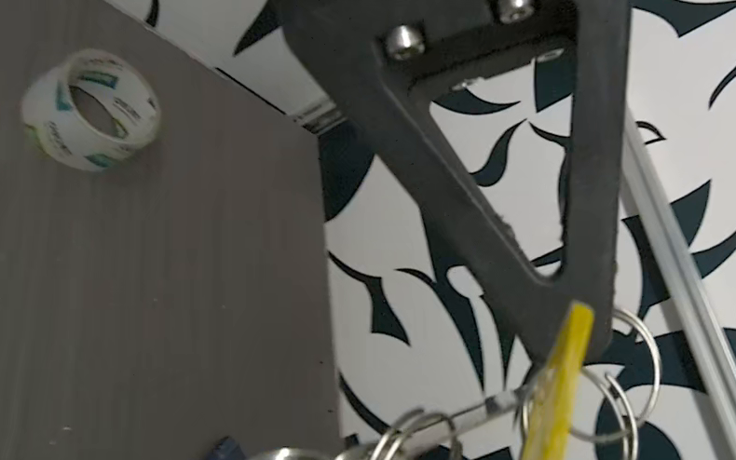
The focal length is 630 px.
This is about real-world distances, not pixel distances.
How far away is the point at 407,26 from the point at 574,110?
3.4 cm

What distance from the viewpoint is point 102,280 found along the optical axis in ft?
1.888

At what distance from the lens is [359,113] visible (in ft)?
0.392

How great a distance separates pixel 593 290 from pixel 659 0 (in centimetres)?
69.4

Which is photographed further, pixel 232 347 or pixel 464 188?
pixel 232 347

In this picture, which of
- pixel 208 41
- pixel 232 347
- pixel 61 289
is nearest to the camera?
pixel 61 289

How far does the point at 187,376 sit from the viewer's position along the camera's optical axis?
23.89 inches

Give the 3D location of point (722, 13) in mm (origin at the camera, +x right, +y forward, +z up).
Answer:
(400, 622, 230)

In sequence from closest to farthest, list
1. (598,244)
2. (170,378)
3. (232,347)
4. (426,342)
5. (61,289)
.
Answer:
(598,244)
(61,289)
(170,378)
(232,347)
(426,342)

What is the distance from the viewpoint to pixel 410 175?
12.1 centimetres

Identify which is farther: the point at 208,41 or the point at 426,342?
the point at 208,41

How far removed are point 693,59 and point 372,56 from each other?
64.7cm

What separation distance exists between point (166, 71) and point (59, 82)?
0.175 m

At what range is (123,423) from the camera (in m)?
0.547

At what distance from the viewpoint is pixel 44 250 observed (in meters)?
0.547

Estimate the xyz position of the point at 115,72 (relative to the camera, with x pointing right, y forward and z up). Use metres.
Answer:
(-0.210, 0.608, 0.134)

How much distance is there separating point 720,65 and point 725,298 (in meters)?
0.244

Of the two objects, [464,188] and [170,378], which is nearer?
[464,188]

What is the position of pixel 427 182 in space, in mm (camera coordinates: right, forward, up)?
(12, 120, 9)

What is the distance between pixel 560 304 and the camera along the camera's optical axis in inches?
4.62

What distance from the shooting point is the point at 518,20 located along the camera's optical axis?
0.367 feet

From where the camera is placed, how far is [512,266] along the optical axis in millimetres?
119

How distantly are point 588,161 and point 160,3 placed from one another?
0.762 metres
